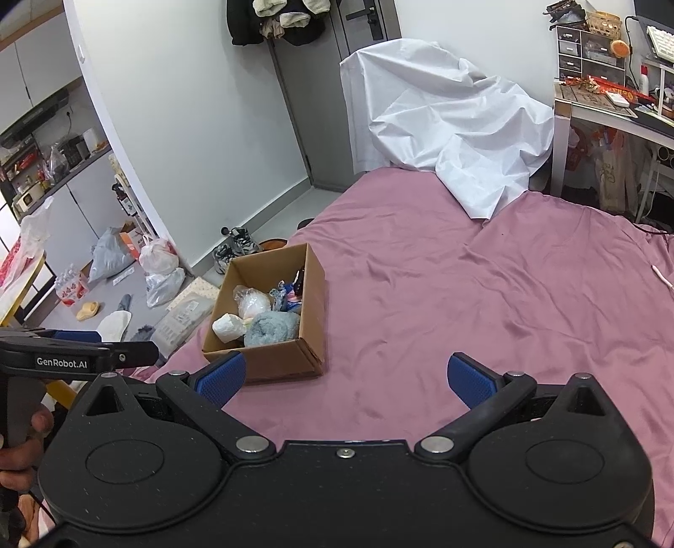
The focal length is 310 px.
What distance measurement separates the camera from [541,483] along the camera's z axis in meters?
0.039

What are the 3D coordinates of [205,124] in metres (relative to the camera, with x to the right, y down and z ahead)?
(-0.657, -0.722, 1.258)

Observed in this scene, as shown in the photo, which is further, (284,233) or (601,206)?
(284,233)

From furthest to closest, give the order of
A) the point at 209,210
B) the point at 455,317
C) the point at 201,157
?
the point at 209,210
the point at 201,157
the point at 455,317

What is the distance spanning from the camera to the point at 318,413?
1.286ft

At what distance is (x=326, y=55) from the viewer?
3.946ft

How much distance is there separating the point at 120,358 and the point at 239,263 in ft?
1.261

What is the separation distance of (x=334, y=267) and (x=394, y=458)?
53.7cm

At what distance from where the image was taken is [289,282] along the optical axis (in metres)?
0.559

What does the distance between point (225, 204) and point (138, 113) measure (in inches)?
25.97

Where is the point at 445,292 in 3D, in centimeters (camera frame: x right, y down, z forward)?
(15.7, 2.3, 47.8)

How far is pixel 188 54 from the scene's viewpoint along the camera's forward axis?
102.5 centimetres

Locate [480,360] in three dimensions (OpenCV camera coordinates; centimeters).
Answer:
(17.6, 10.7, 37.3)

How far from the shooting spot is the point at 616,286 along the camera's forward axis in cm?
38.8

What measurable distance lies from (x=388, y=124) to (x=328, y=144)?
0.898 meters

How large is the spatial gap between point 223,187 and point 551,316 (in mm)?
1494

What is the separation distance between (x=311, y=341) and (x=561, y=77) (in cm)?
95.1

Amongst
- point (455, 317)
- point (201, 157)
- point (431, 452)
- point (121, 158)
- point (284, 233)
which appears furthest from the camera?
point (284, 233)

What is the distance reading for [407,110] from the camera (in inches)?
31.65

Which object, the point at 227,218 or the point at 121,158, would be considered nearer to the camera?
the point at 121,158

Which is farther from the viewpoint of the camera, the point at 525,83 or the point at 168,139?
the point at 168,139

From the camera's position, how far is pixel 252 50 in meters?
1.257

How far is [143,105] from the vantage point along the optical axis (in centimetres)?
98.3
